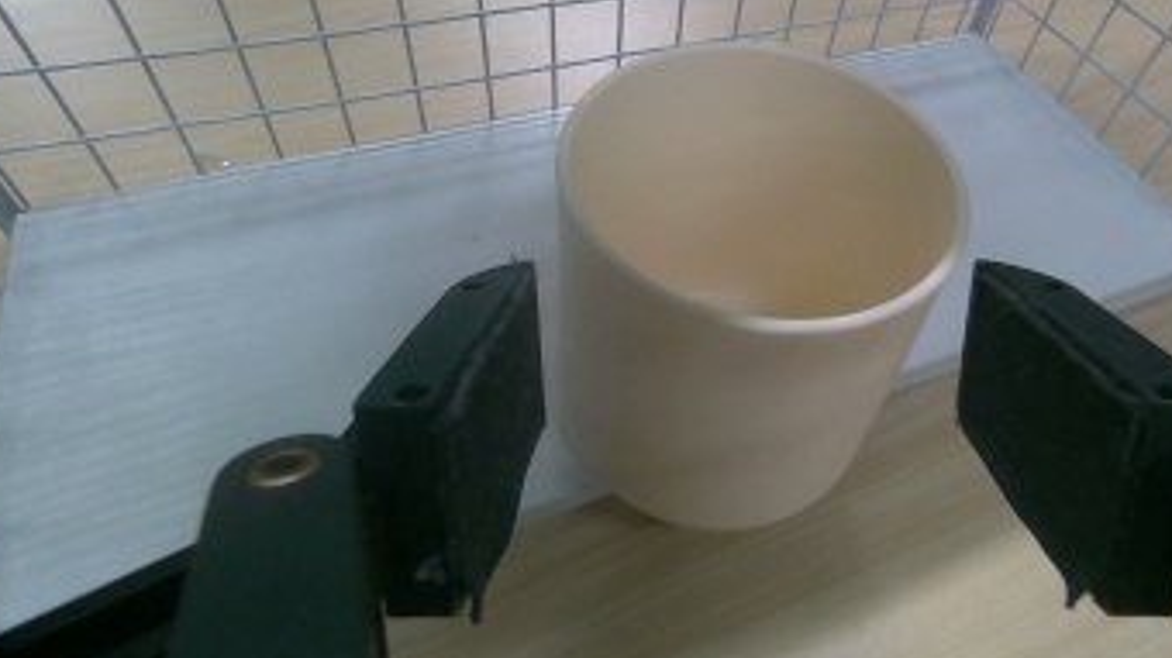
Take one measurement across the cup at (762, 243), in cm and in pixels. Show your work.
Physical size: about 10.9 cm
Edge pixels: (758, 48), (770, 520)
Apparent size = sqrt((770 - 758)^2 + (520 - 48)^2) = 472 px
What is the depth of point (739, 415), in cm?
13.9
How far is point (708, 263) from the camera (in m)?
0.211
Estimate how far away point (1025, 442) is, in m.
0.088
